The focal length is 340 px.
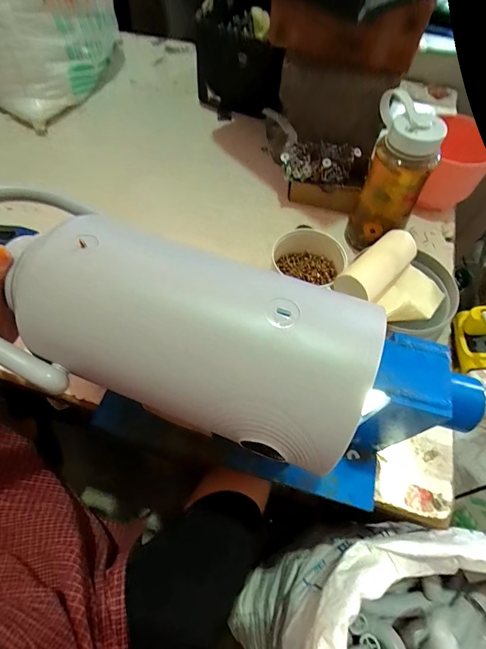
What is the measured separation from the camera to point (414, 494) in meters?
0.42

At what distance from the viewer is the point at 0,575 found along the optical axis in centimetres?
43.0

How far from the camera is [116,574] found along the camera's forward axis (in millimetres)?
487

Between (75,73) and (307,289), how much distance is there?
1036mm

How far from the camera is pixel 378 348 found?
0.795 feet

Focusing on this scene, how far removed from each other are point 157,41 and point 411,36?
36.13 inches

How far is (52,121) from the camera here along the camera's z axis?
860mm

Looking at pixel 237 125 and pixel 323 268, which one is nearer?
pixel 323 268

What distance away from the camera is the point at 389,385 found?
29.6 cm

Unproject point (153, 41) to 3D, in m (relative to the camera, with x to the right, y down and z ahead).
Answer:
(-0.269, -0.847, 1.030)

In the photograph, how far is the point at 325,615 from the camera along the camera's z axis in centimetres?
37.7

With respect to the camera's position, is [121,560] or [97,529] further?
[97,529]

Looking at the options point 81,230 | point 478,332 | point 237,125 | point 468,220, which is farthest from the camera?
point 468,220

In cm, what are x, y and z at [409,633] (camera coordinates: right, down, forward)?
(24.6, 45.5, 50.8)

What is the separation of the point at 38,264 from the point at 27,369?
94 mm

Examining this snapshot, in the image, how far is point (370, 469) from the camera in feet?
1.38

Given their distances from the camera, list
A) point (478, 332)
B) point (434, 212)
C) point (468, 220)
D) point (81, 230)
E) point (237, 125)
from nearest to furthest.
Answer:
1. point (81, 230)
2. point (478, 332)
3. point (434, 212)
4. point (237, 125)
5. point (468, 220)

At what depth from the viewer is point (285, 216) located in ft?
2.27

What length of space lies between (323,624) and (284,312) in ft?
1.17

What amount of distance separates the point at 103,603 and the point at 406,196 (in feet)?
2.29

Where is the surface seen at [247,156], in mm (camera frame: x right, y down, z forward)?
(10, -406, 831)

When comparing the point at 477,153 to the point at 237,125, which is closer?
the point at 477,153

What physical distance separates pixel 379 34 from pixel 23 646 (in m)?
0.88
